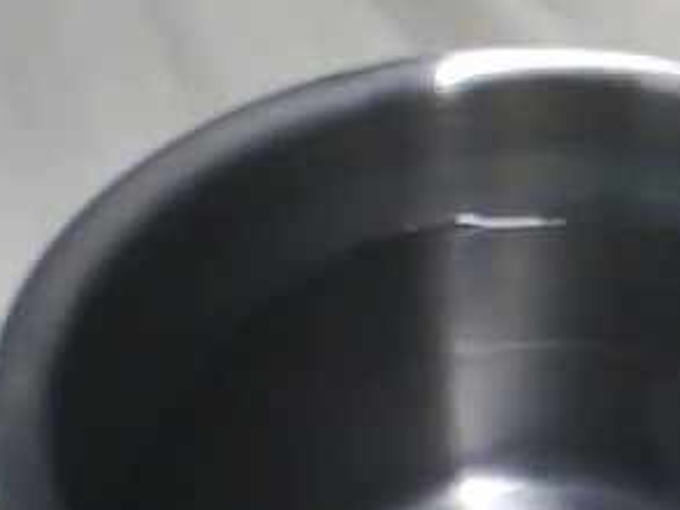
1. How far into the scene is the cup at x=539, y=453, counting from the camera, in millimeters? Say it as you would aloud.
One hundred forty-three millimetres.
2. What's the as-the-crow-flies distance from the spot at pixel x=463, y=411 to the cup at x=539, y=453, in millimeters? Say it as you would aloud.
Eleven millimetres.
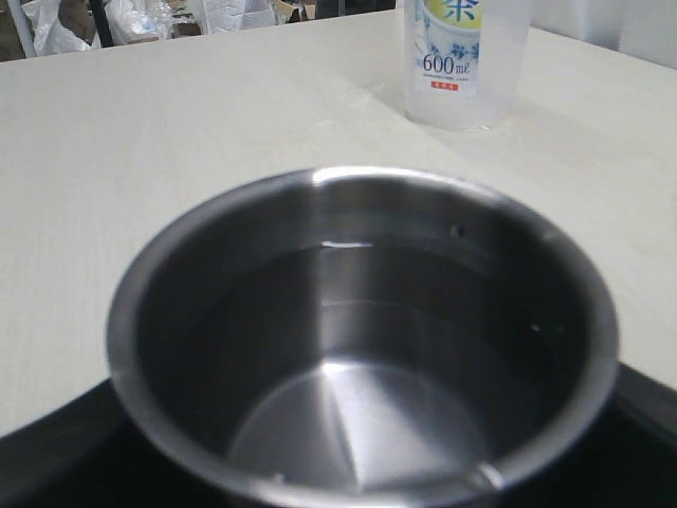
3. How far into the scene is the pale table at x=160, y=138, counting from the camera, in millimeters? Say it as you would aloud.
Three hundred thirty-six millimetres.
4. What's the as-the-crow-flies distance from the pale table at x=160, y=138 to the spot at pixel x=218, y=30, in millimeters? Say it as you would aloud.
Two thousand six hundred fifty-nine millimetres.
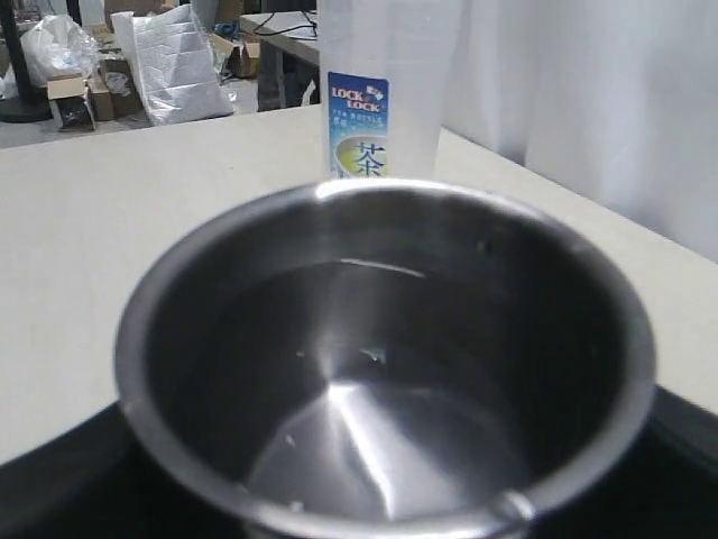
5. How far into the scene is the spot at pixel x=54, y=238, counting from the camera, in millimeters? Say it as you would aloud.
Three hundred ninety-two millimetres.
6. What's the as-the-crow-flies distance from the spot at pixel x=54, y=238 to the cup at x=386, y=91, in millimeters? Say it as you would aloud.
Two hundred fifty-seven millimetres.
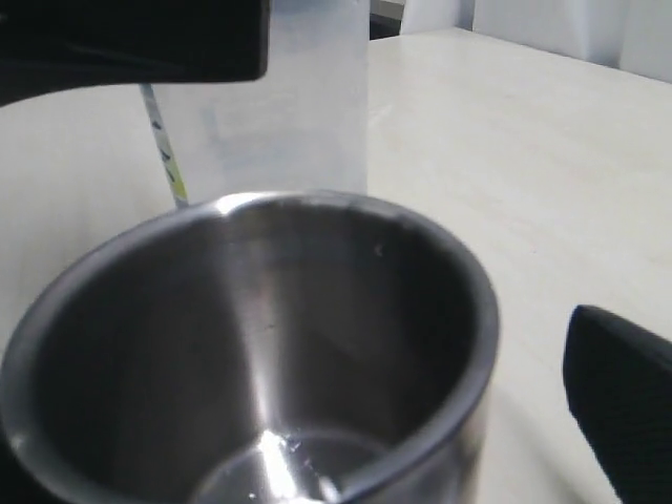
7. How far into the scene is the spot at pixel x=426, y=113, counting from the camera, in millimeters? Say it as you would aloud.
Four hundred thirty-two millimetres.
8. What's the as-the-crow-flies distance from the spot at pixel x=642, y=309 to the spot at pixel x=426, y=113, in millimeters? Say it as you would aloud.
Two hundred fifty-six millimetres.
